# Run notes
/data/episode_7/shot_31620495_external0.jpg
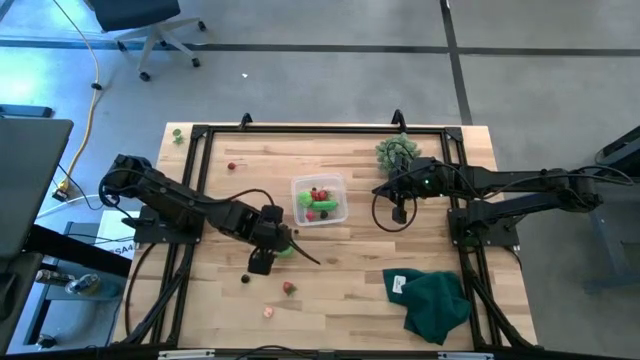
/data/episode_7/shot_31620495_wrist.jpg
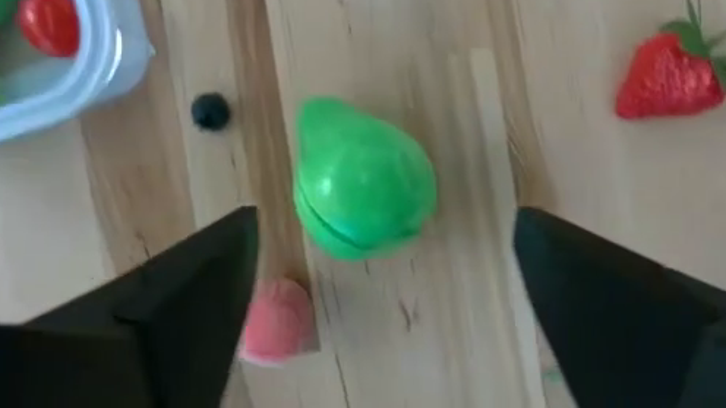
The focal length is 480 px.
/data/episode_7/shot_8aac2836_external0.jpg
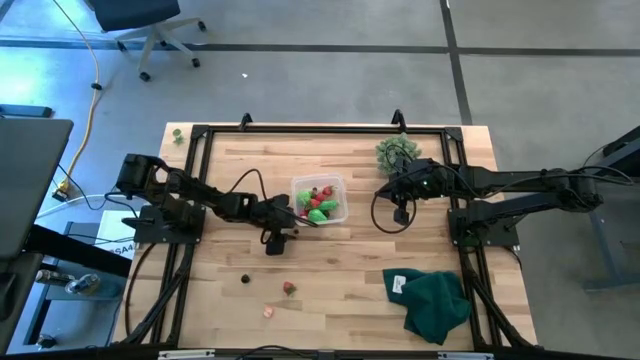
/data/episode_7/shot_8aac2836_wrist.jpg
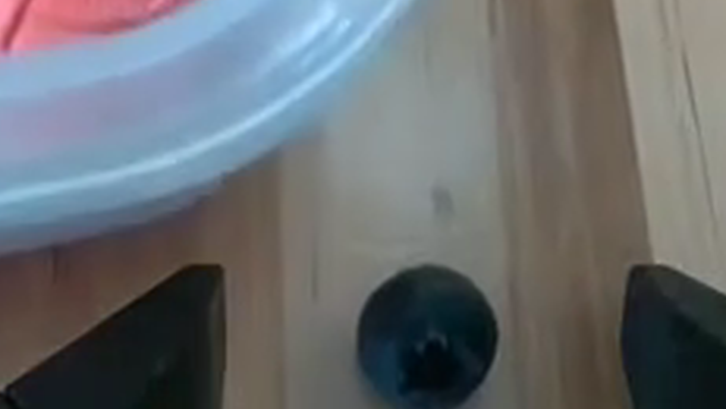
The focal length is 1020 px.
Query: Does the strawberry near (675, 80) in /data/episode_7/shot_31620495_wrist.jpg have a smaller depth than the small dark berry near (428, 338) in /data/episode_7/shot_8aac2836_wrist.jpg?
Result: No
